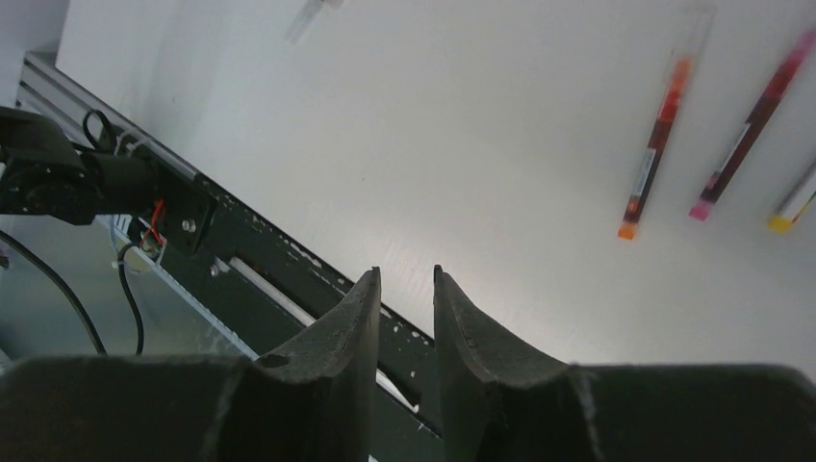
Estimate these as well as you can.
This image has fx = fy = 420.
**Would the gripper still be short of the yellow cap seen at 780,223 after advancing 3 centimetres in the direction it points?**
yes

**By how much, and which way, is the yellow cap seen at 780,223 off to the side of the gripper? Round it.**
right: 21 centimetres

